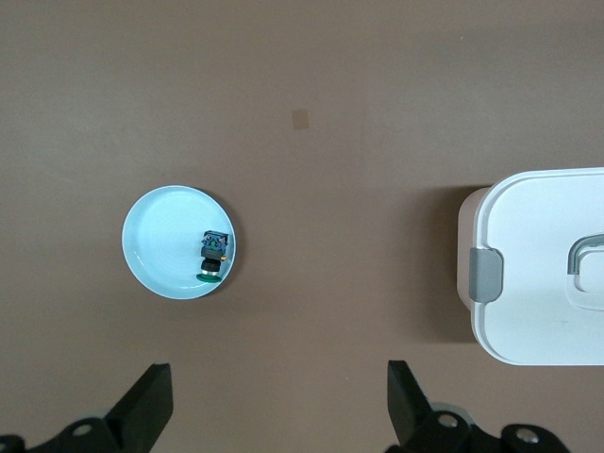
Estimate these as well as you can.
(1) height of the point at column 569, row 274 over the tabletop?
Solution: 0.157 m
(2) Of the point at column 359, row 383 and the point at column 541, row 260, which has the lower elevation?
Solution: the point at column 359, row 383
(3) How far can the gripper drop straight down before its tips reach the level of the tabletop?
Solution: 0.432 m
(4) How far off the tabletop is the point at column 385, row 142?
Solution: 0.000 m
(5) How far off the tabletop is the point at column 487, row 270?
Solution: 0.158 m
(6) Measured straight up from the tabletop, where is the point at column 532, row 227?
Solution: 0.156 m
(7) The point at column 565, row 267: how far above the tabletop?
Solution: 0.157 m
